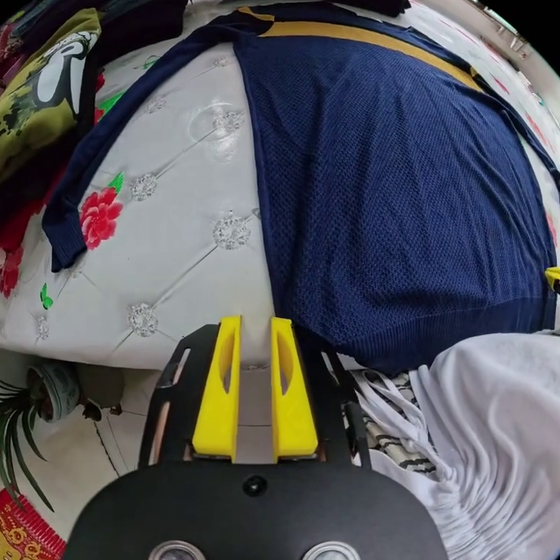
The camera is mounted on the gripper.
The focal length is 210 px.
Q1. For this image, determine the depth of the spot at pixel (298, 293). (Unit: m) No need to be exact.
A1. 0.20 m

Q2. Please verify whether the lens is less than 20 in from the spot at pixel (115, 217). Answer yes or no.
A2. yes

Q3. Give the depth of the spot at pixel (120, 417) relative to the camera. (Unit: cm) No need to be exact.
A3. 105 cm

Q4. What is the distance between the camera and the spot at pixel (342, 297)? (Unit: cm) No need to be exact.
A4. 20 cm

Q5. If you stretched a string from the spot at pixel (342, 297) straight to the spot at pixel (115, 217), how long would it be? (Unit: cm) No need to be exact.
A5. 28 cm

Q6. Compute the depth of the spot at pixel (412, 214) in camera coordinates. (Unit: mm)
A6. 217 mm

